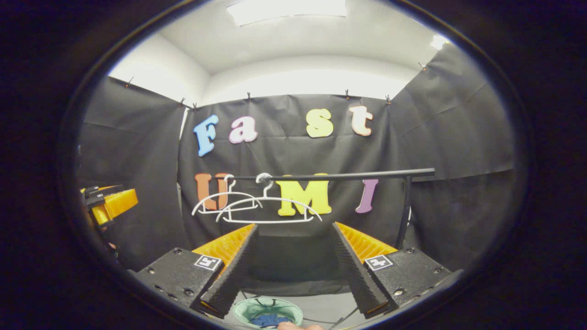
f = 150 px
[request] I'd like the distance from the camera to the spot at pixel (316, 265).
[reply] About 90.1 cm.
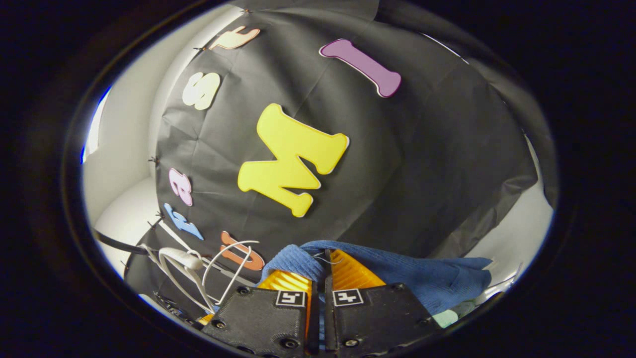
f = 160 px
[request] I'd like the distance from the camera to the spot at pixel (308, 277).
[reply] About 8.8 cm.
